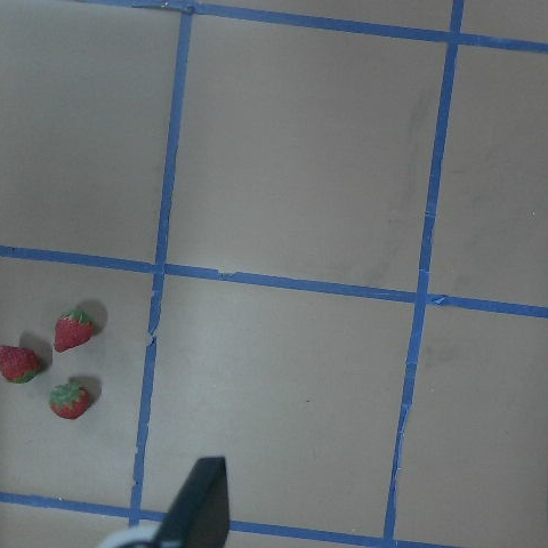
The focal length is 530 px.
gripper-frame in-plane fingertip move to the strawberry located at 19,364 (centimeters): left by 30.4, then down by 5.3
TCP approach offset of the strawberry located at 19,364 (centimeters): 30.2
